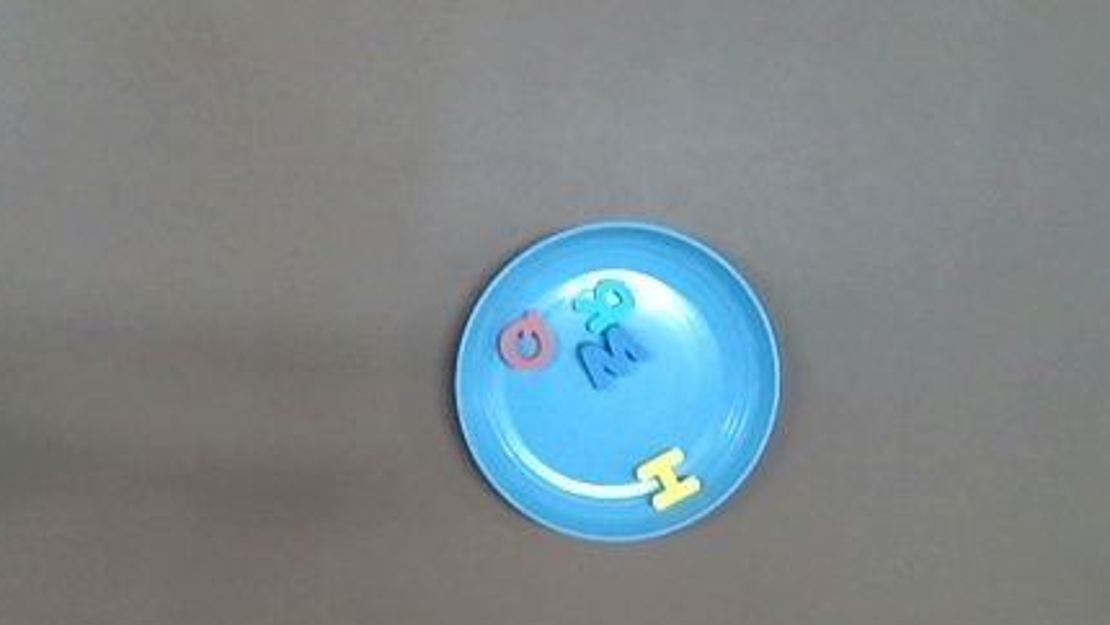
What's the distance to the blue plate seen at (620,378) from the camera position, in cm? Round it. Tell me briefly. Estimated at 63 cm.
Planning a pinch grasp on the blue plate seen at (620,378): how wide is it, in cm? Round it. Tell me briefly. Looks like 20 cm.
